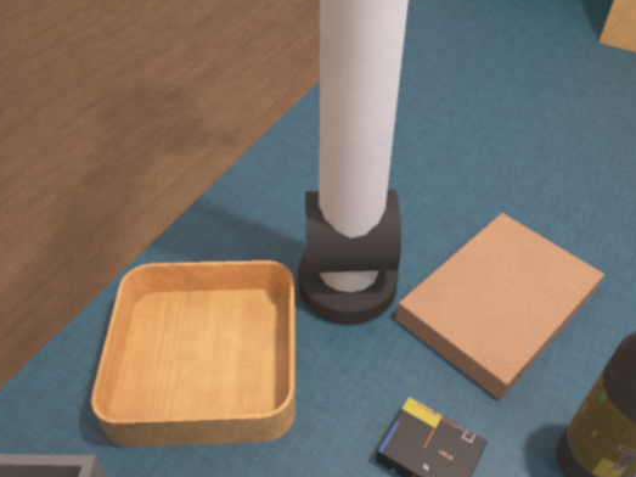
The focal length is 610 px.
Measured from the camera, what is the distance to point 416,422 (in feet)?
2.113

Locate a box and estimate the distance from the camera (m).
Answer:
(499,303), 0.738 m

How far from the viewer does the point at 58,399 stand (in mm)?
695

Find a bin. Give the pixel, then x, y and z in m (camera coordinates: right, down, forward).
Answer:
(198, 355), at (-0.141, 0.139, 0.729)

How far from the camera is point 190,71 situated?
2346 millimetres

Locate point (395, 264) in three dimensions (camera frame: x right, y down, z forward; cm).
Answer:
(9.0, 3.0, 70.2)

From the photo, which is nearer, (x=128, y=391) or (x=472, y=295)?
(x=128, y=391)

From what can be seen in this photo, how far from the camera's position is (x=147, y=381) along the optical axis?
0.706 metres

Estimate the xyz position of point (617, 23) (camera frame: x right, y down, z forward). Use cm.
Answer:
(60.5, -43.4, 120.1)

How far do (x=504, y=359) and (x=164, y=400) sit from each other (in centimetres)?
38.3

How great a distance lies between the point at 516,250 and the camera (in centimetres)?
79.8

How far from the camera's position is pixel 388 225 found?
26.79 inches

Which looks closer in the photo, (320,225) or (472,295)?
(320,225)

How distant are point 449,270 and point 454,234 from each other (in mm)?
109

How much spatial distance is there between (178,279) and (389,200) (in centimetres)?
28.7

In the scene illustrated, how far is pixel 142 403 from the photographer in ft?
2.256

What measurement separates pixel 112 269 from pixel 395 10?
4.449ft

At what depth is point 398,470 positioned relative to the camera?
2.053 feet
